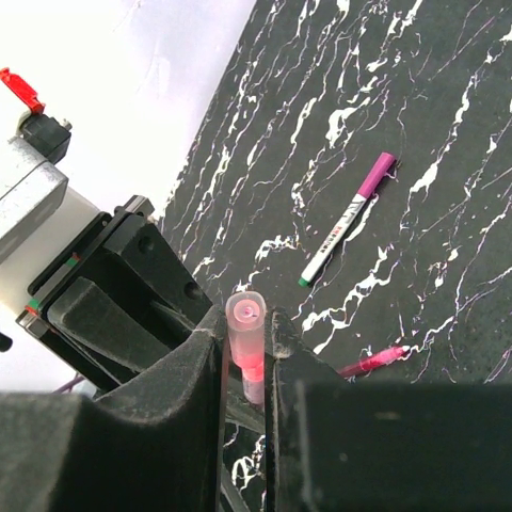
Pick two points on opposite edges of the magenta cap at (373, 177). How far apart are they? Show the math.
Real size ≈ 4.0 cm
Endpoints: (362, 195), (389, 155)
Size in pixels = √((389 − 362)² + (195 − 155)²) = 48 px
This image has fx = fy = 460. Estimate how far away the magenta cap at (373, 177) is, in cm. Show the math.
Depth = focal length × real size / size in pixels = 460 × 4.0 / 48 = 38.3 cm
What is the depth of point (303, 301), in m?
0.441
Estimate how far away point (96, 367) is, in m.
0.225
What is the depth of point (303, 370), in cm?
8.9
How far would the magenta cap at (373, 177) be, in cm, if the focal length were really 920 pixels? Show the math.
Depth = focal length × real size / size in pixels = 920 × 4.0 / 48 = 76.7 cm
